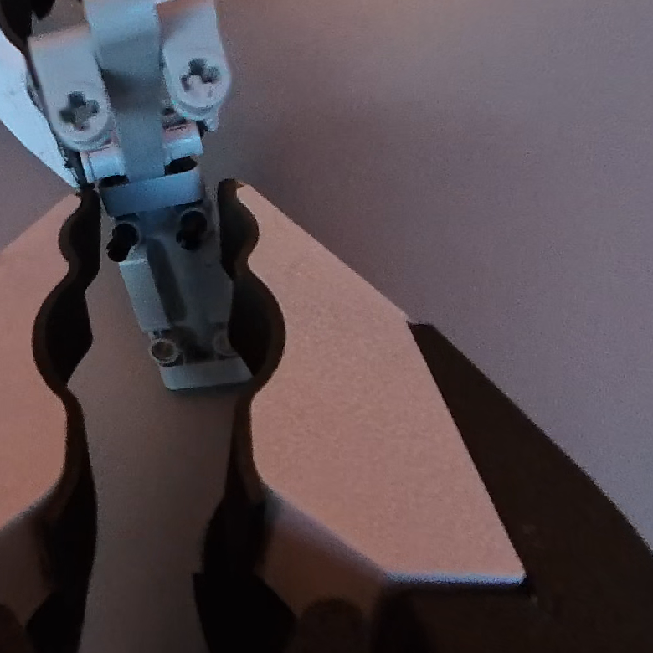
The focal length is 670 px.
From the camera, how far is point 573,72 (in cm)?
20.9

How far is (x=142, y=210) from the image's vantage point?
0.133 metres

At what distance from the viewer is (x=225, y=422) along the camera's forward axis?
169 mm

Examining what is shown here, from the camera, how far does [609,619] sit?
71mm

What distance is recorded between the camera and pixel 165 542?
15.7 centimetres

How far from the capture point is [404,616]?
0.227 feet

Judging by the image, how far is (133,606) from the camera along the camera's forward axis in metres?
0.152

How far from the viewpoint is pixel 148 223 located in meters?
0.137
